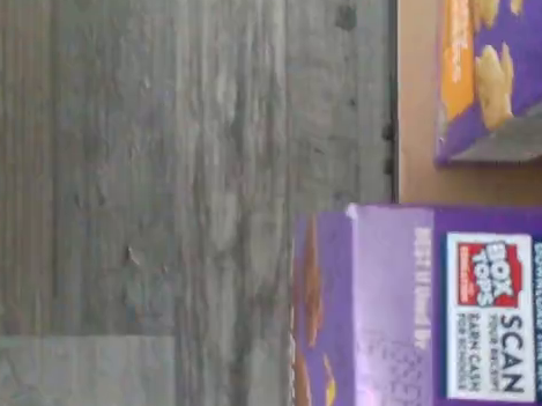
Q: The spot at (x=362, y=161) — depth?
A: Roughly 0.465 m
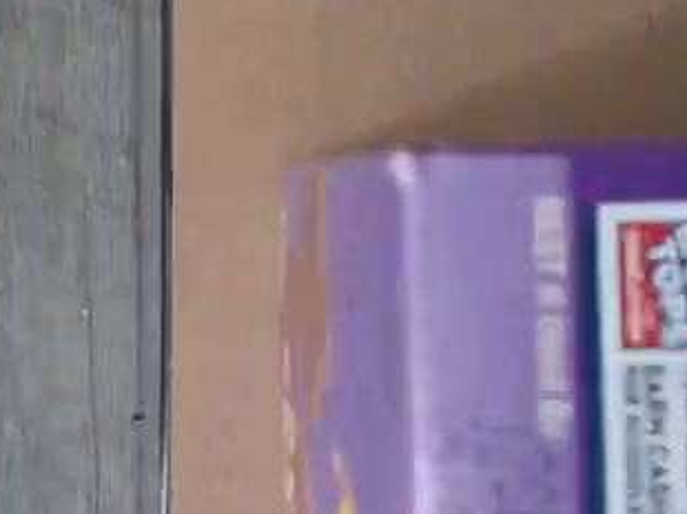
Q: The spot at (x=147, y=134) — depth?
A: Roughly 0.370 m
